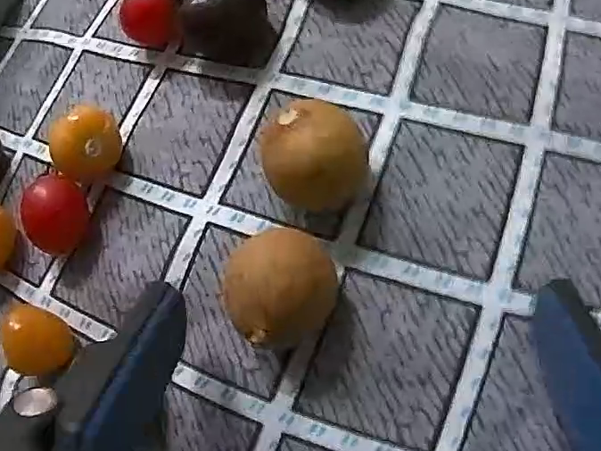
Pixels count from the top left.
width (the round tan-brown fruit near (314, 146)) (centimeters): 2.4
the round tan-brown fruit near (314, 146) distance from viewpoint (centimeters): 12.3
